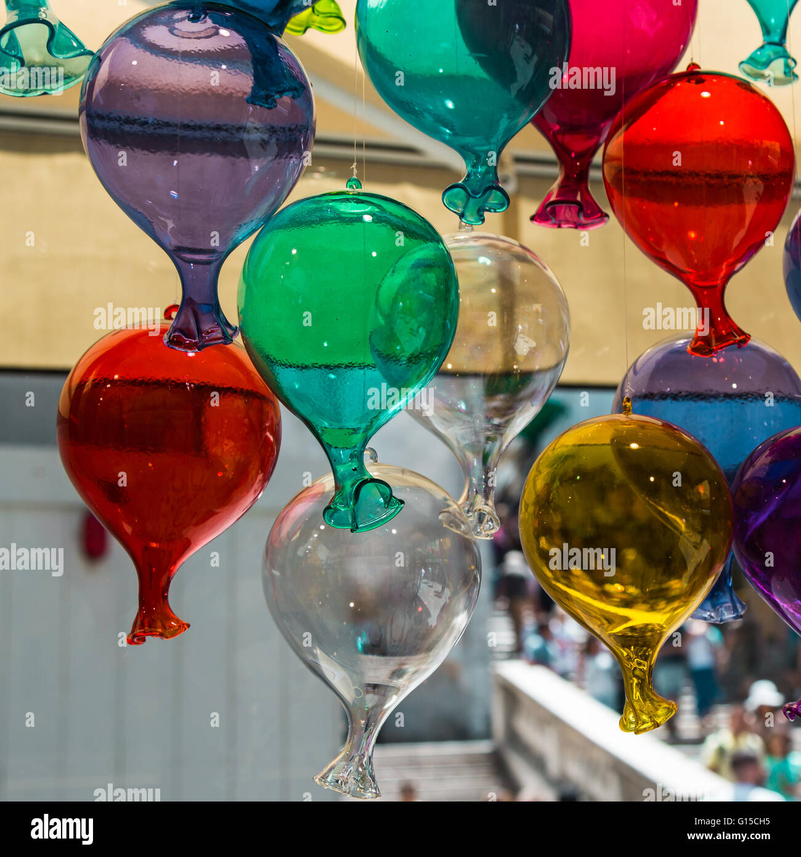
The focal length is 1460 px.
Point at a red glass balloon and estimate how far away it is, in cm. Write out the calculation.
Pixel: (166, 452)
Opposite edges: (166, 324), (166, 637)
Apparent span = 637 - 324 = 313 px
Real span ≈ 15.7 cm
Depth = focal length × real span / apparent span = 1460 × 15.7 / 313 = 73.2 cm
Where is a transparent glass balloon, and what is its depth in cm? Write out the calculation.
Pixel: (370, 602)
Opposite edges: (344, 793), (390, 466)
Apparent span = √((390 - 344)² + (793 - 466)²) = 330 px
Real span ≈ 16.2 cm
Depth = focal length × real span / apparent span = 1460 × 16.2 / 330 = 71.7 cm
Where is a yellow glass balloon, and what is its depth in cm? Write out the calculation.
Pixel: (628, 538)
Opposite edges: (615, 415), (646, 731)
Apparent span = √((646 - 615)² + (731 - 415)²) = 318 px
Real span ≈ 15.2 cm
Depth = focal length × real span / apparent span = 1460 × 15.2 / 318 = 69.8 cm
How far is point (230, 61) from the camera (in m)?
0.67
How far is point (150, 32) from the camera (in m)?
0.67
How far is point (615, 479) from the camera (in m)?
0.69
